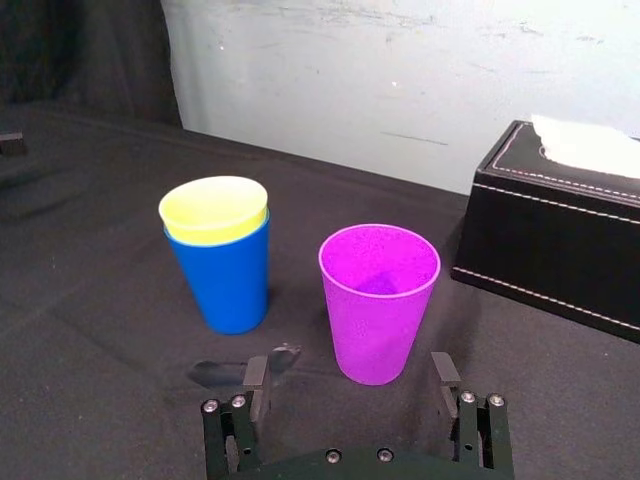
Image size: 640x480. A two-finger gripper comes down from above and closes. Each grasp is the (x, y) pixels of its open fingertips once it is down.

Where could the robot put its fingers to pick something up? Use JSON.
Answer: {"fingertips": [[302, 288], [451, 305]]}

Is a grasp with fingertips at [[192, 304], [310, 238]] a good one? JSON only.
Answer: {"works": false, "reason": "slips"}

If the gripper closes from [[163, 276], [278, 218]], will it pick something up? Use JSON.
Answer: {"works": true}

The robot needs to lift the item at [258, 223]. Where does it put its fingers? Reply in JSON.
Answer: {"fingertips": [[152, 253], [286, 229]]}

